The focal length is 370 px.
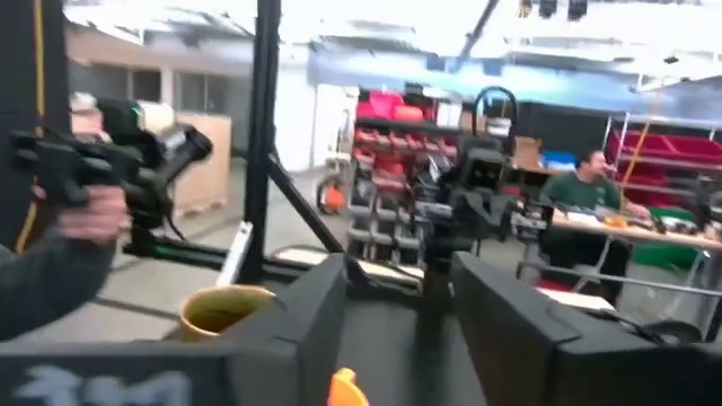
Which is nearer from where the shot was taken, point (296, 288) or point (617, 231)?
point (296, 288)

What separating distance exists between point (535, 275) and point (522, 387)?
2.75 metres

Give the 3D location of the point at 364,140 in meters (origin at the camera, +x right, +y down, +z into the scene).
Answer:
(0.009, -0.391, 2.244)

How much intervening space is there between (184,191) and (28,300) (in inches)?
125.48

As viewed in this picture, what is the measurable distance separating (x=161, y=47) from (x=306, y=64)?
1.67 meters

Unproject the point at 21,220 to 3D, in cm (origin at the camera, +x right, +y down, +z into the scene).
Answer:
(-187.2, 8.9, 197.9)

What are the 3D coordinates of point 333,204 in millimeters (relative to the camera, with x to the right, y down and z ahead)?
(-291, 5, 3537)

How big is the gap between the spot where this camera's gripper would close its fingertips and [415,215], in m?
0.40

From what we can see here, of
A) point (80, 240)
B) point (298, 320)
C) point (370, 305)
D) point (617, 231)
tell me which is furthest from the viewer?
point (617, 231)

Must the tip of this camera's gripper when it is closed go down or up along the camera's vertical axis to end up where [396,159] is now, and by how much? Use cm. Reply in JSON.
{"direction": "up", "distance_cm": 29.2}

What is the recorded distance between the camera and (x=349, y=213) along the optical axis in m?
2.32

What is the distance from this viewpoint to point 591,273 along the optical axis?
2.32 meters

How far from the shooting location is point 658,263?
325.5 centimetres

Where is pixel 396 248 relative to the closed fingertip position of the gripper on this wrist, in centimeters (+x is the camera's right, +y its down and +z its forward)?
(19.4, 25.6, 215.3)

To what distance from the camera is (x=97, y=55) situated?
386.9 centimetres

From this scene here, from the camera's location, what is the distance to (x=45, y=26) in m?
1.86

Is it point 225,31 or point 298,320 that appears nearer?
point 298,320

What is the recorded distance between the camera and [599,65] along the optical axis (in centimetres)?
373.9

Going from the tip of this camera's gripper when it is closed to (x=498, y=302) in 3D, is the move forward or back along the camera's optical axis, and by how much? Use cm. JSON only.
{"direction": "back", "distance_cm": 3.3}

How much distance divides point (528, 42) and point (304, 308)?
4.35m

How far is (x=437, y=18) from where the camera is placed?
3697 millimetres

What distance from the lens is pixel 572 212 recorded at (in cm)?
219.9

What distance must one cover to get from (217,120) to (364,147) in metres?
2.01

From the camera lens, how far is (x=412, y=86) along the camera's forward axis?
4002 millimetres

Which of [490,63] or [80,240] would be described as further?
[490,63]

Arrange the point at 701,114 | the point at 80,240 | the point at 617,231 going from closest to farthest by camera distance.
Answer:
the point at 80,240
the point at 617,231
the point at 701,114

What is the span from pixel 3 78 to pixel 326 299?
98.83 inches
